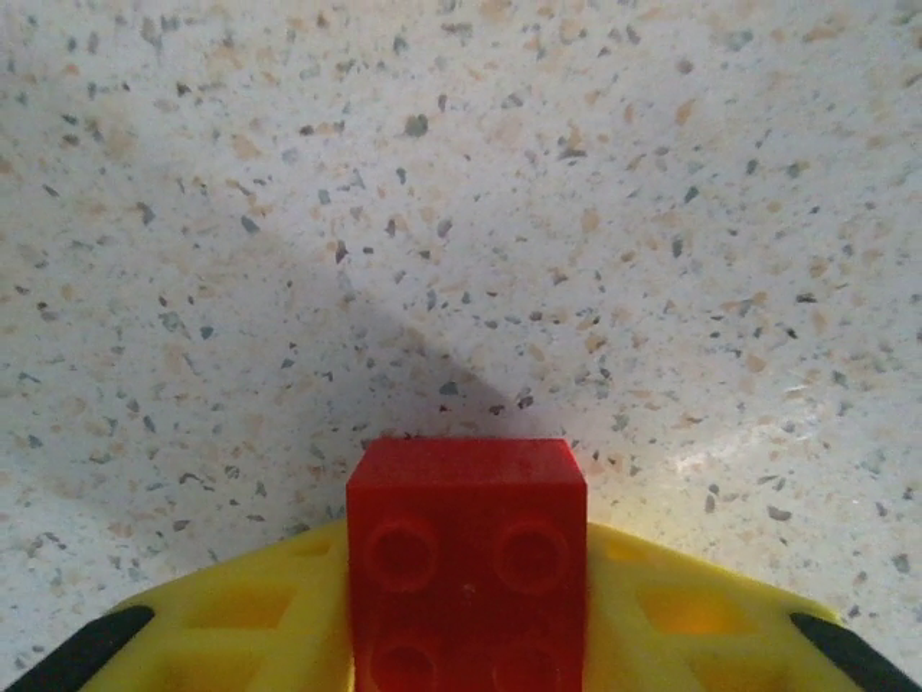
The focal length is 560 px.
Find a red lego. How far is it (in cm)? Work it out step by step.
Pixel: (468, 526)
Edges: (350, 565), (585, 565)
Apparent size = 585 - 350 = 235 px
True size ≈ 3.1 cm
Depth = focal length · true size / apparent size = 560 · 3.1 / 235 = 7.4 cm
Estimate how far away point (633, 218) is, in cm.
8.7
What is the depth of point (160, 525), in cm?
9.7
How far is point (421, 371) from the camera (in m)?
0.092
